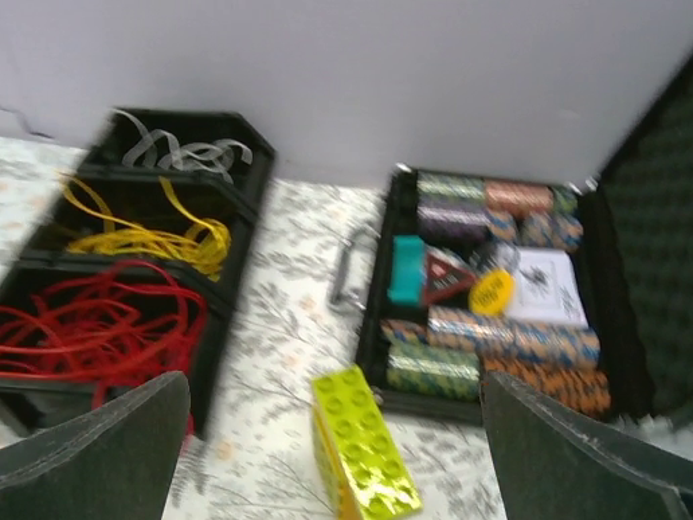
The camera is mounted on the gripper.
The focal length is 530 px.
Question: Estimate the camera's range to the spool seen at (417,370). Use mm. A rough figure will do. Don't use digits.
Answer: Four hundred three millimetres.

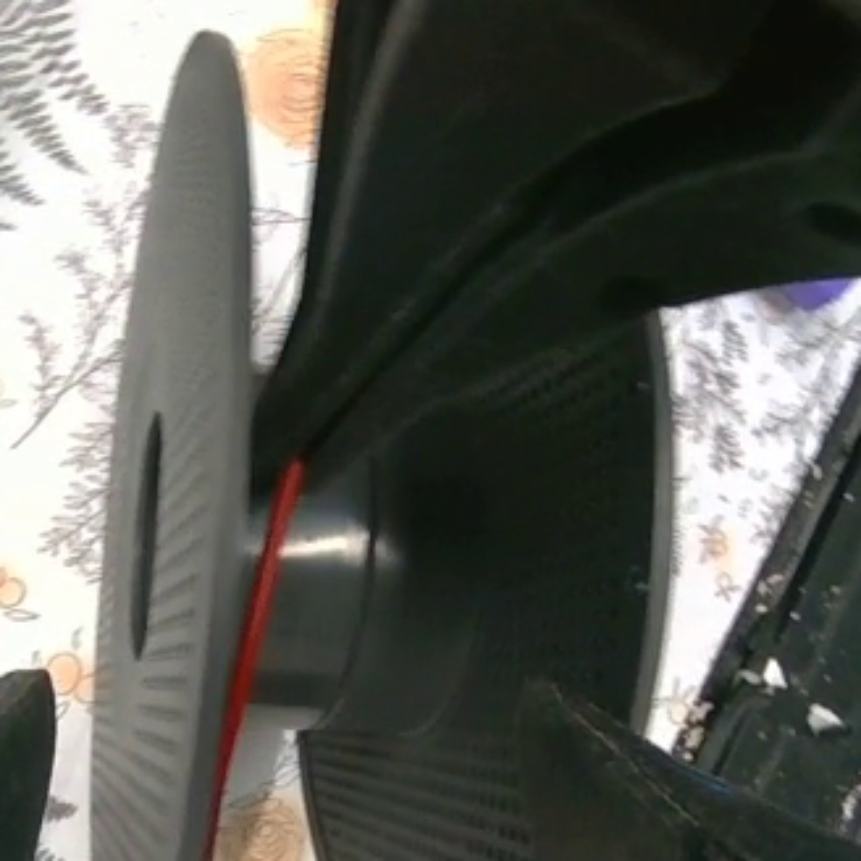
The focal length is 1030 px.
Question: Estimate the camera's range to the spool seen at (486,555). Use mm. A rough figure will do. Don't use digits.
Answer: One hundred ninety-eight millimetres.

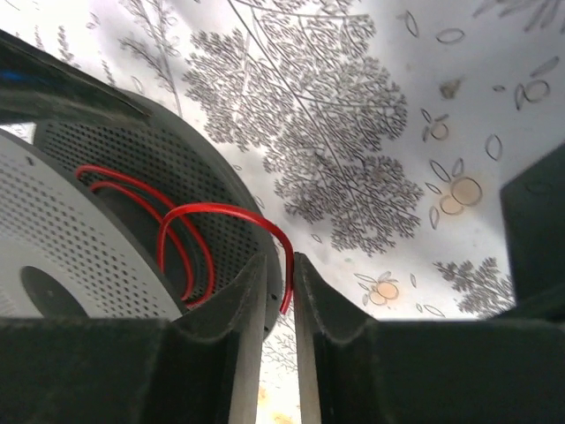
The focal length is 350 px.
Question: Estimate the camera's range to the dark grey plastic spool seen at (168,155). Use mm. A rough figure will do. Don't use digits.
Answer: One hundred seventy-eight millimetres.

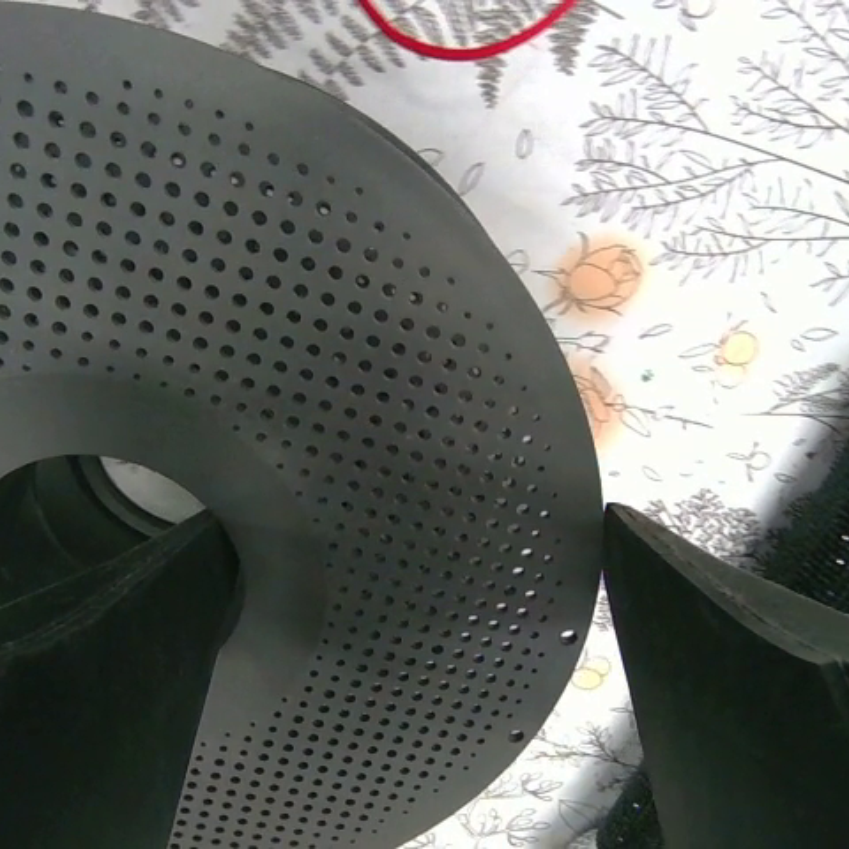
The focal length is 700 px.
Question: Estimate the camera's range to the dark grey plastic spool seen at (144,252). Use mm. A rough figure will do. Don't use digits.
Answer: One hundred eleven millimetres.

